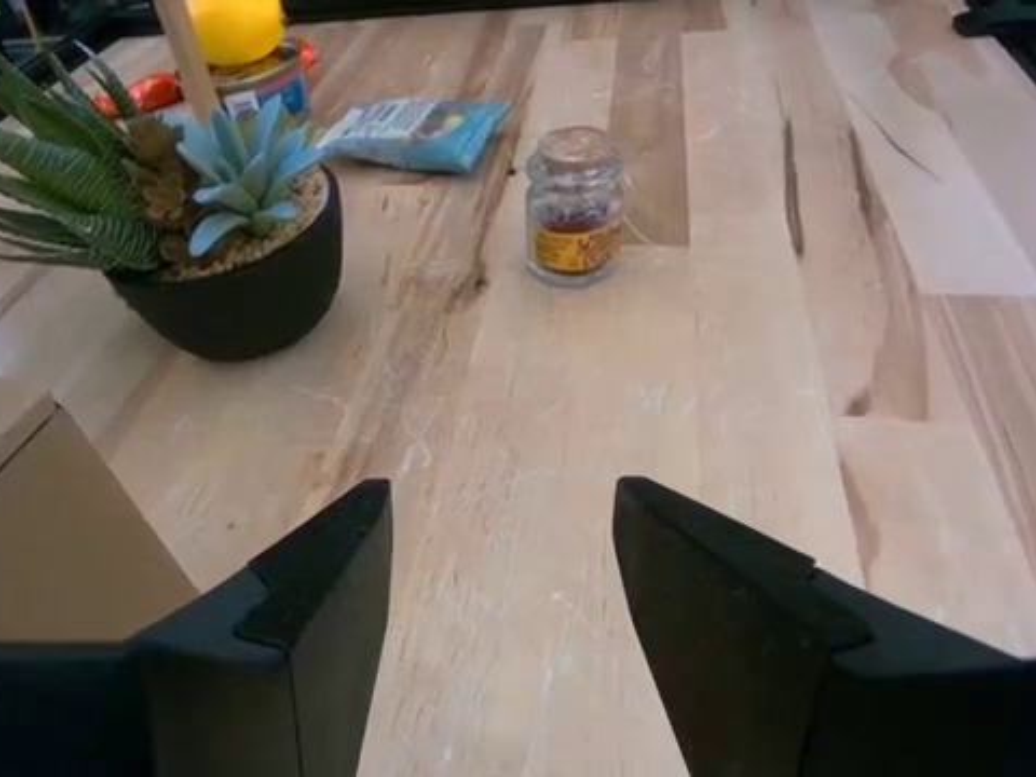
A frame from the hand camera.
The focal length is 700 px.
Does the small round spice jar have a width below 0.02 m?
No.
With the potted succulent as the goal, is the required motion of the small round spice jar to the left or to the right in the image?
Left.
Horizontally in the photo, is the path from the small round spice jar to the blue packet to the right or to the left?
Left.
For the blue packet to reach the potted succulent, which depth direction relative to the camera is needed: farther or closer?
Closer.
